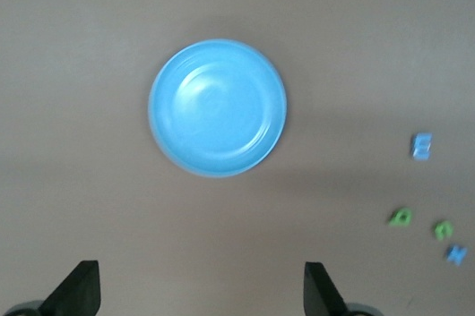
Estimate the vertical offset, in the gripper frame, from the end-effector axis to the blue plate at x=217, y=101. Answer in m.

0.104 m up

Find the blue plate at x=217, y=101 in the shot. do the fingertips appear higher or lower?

lower

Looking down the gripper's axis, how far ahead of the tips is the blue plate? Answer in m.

0.373 m

